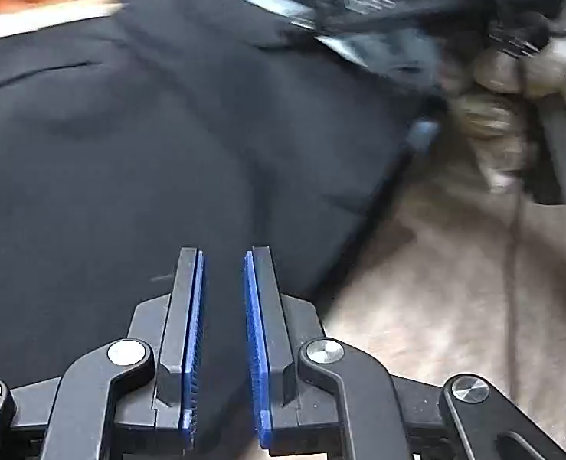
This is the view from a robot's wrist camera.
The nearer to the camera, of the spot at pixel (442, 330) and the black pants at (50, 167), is the black pants at (50, 167).
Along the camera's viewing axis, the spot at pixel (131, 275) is 7.5 inches out.
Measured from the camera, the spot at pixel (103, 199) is 8.0 inches away.
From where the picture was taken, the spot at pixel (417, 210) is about 12.2 inches away.
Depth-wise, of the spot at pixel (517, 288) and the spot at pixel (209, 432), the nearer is the spot at pixel (209, 432).
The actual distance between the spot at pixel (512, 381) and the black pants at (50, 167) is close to 10.8 inches.
